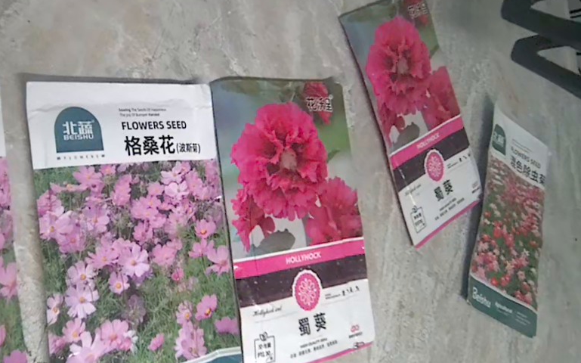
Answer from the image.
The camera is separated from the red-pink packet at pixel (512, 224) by 20.9 inches.
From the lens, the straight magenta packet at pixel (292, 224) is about 13.4 inches away.
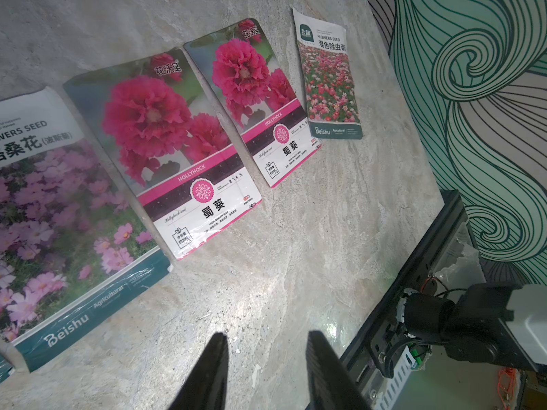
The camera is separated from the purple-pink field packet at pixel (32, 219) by 6.7 inches.
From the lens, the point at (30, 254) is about 6.6 inches away.
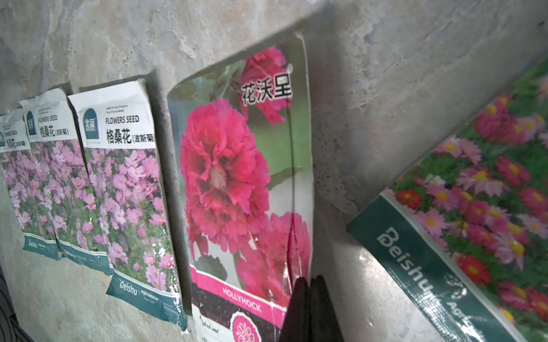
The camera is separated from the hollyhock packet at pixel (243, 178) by 4.9 inches.
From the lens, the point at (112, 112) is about 7.4 inches away.
